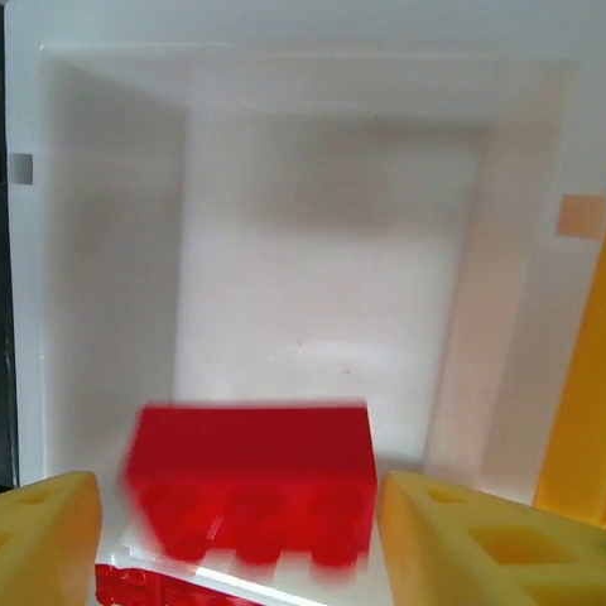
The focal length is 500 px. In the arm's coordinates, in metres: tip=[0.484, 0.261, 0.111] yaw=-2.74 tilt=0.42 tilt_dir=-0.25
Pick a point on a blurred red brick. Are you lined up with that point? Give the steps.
Blurred red brick: at (251, 494)
Where the gripper would land: (239, 496)
Offset right in the image ≈ 0.003 m
Offset up in the image ≈ 0.001 m
Image right, in the arm's axes = (cos(yaw), sin(yaw)) = (cos(-2.74), sin(-2.74)) = (-0.920, -0.391)
Image up, in the arm's axes = (-sin(yaw), cos(yaw)) = (0.391, -0.920)
Move = offset right × image right + offset up × image up = 0.003 × (-0.920, -0.391) + 0.001 × (0.391, -0.920) = (-0.002, -0.002) m
New position = tip + move = (0.484, 0.261) + (-0.002, -0.002) = (0.482, 0.259) m
Distance to move = √((-0.002)² + (-0.002)²) = 0.003 m
Lined up (within 0.02 m)? 0.003 < 0.02, so yes
